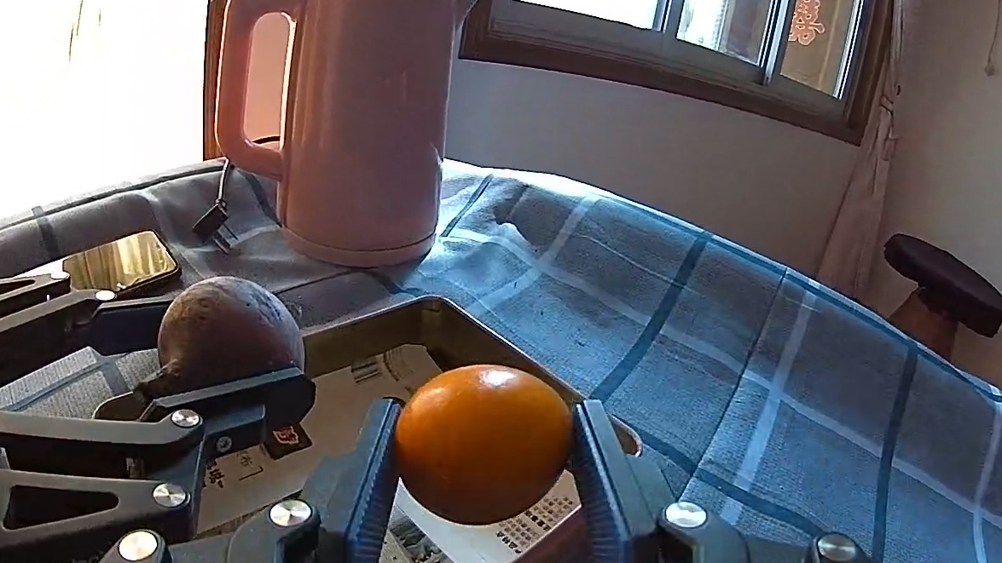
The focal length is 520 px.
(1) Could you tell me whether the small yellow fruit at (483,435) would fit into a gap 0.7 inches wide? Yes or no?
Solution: no
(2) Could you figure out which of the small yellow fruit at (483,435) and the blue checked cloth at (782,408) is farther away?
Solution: the blue checked cloth
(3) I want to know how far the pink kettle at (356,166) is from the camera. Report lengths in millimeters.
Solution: 382 millimeters
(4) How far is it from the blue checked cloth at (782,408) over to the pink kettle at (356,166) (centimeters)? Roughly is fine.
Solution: 36 centimeters
